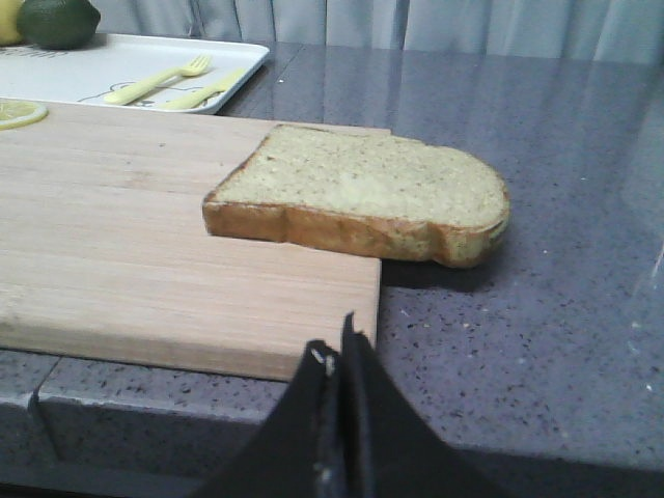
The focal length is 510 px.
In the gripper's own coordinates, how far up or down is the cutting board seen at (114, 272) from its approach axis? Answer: 0.020 metres down
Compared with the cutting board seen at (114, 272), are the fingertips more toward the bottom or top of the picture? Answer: bottom
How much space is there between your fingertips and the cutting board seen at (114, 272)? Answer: 0.140 metres
